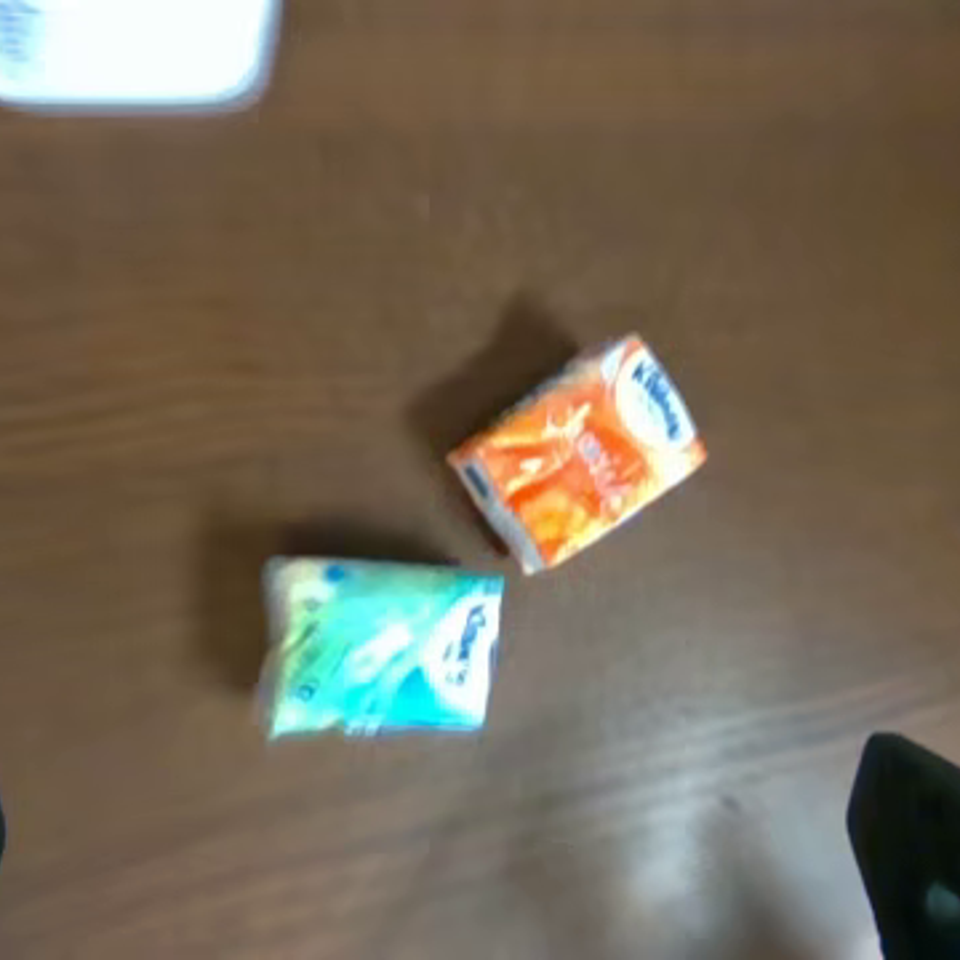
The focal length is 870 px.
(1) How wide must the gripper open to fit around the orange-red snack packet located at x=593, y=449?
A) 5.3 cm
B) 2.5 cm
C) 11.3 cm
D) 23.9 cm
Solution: A)
